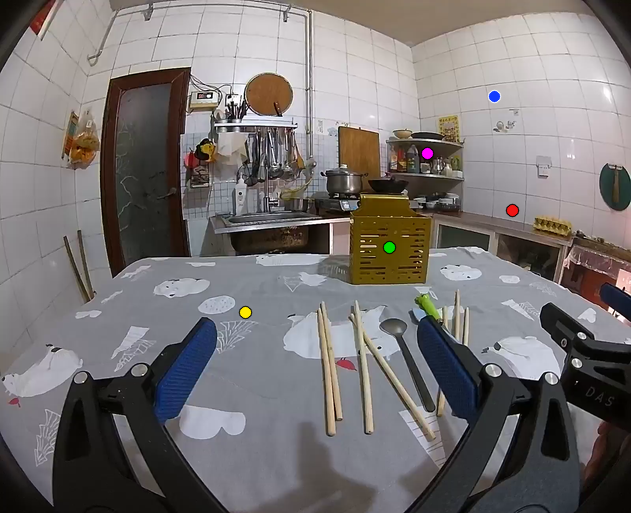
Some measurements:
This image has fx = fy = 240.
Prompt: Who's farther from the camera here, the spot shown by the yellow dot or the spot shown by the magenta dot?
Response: spot shown by the magenta dot

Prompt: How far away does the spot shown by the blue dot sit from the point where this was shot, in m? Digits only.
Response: 1.35

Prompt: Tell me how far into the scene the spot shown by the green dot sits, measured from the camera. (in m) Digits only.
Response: 0.43

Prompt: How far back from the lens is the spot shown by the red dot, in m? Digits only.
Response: 1.50

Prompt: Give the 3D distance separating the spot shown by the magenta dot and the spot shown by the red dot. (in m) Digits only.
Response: 0.95

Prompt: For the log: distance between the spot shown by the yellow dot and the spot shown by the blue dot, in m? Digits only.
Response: 2.41

